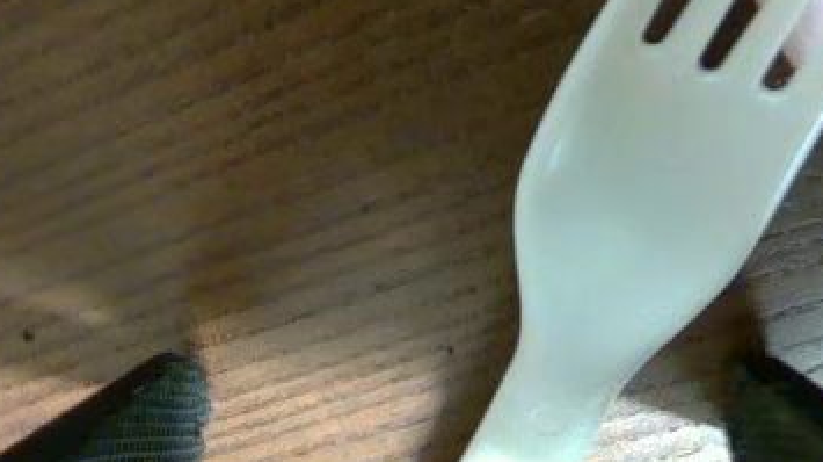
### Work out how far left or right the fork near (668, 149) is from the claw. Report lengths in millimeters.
24 to the right

